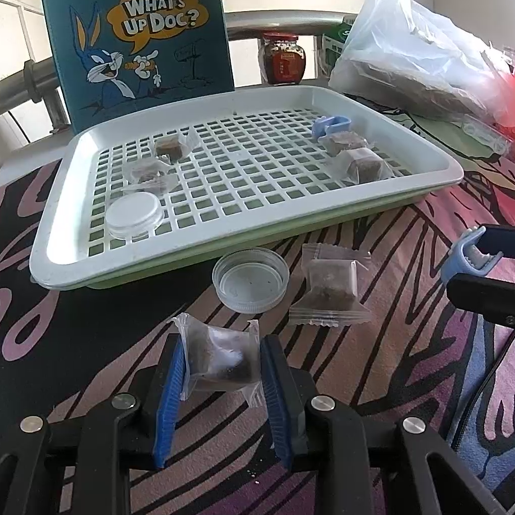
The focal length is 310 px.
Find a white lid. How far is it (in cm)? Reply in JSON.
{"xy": [250, 280], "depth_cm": 17.1}
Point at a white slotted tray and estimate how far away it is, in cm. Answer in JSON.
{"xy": [256, 183], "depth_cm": 22.6}
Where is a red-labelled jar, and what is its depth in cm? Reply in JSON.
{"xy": [281, 53], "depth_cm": 44.6}
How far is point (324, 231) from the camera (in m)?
0.196
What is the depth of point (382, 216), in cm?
20.1
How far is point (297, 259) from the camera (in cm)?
18.2
